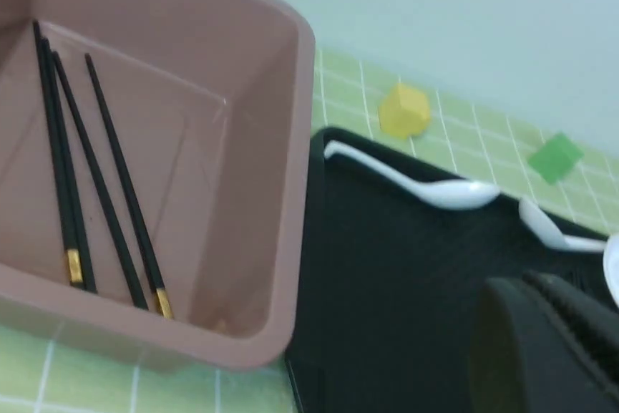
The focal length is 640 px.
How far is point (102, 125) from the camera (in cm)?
46.0
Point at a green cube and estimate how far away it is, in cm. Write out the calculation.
Position in the image: (558, 156)
Edges: (539, 174), (571, 142)
Size in the image = sqrt((571 - 539)^2 + (174 - 142)^2) = 45 px
Physical size ≈ 4.6 cm
Depth = focal length * physical size / size in the image = 640 * 4.6 / 45 = 65.4 cm
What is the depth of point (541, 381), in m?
0.087
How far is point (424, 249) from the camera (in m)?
0.530
